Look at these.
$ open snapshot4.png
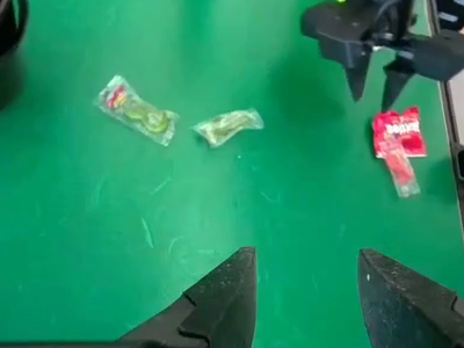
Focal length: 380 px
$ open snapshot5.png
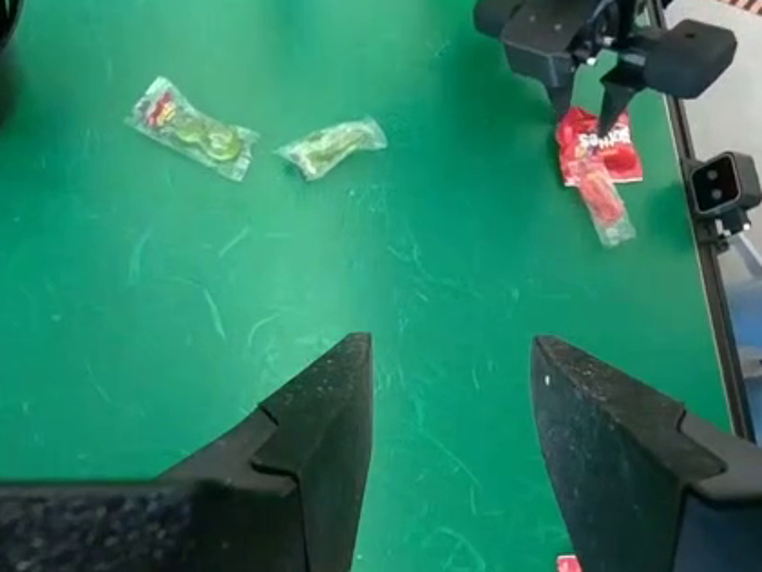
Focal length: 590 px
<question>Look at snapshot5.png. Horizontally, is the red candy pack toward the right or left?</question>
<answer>right</answer>
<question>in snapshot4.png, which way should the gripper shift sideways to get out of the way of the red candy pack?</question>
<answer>left</answer>
